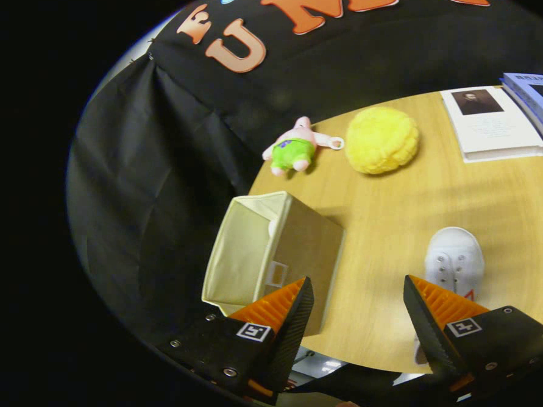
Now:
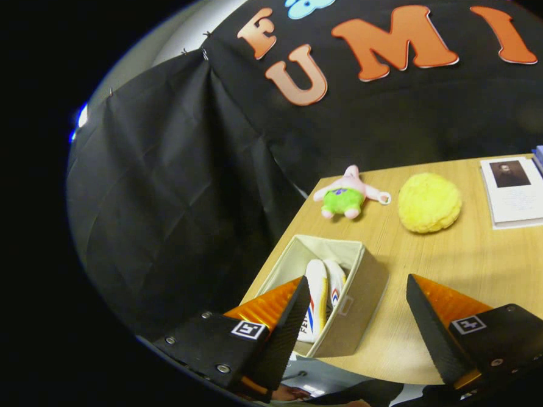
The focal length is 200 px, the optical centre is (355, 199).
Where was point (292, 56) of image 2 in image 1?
[226, 31]
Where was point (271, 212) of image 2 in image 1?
[238, 184]
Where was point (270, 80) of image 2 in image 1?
[210, 57]
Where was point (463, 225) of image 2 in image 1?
[426, 160]
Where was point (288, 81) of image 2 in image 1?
[227, 54]
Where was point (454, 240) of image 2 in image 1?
[417, 179]
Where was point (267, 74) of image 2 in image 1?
[207, 53]
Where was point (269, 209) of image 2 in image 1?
[235, 182]
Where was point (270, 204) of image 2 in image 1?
[236, 176]
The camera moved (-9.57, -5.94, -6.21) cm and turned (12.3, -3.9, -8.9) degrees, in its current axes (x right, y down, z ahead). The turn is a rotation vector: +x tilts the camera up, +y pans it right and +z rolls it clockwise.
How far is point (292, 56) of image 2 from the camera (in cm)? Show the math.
Match in image 1: (226, 31)
Lens distortion: too large to triangulate
Estimated depth ~ 60.1 cm
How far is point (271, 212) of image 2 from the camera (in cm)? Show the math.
Match in image 1: (238, 184)
Lens distortion: too large to triangulate
Estimated depth ~ 111.7 cm
